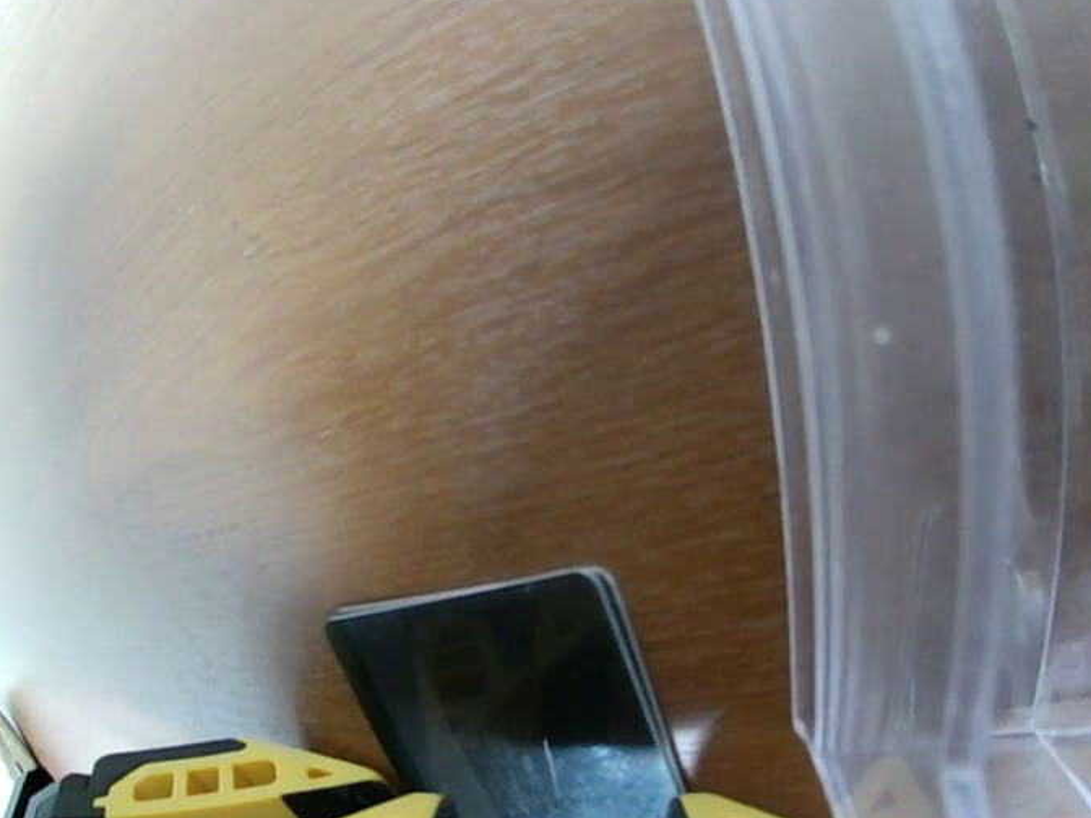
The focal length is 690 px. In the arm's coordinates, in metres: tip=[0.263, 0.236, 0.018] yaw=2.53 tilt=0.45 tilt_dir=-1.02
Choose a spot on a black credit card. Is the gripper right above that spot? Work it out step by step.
Black credit card: pixel (505, 693)
Going straight down, the gripper lands at: (601, 795)
Gap right in the picture ≈ -0.015 m
Gap up in the picture ≈ 0.014 m
Picture right, in the arm's axes = (cos(yaw), sin(yaw)) = (cos(2.53), sin(2.53)) = (-0.819, 0.574)
Picture up, in the arm's axes = (-sin(yaw), cos(yaw)) = (-0.574, -0.819)
Move = gap right × picture right + gap up × picture up = -0.015 × (-0.819, 0.574) + 0.014 × (-0.574, -0.819) = (0.004, -0.020) m
Goal = tip + move = (0.263, 0.236) + (0.004, -0.020) = (0.267, 0.216) m
Distance to move = √(0.004² + (-0.020)²) = 0.02040 m
Lined up (within 0.02 m)? 0.02040 ≥ 0.02, so no
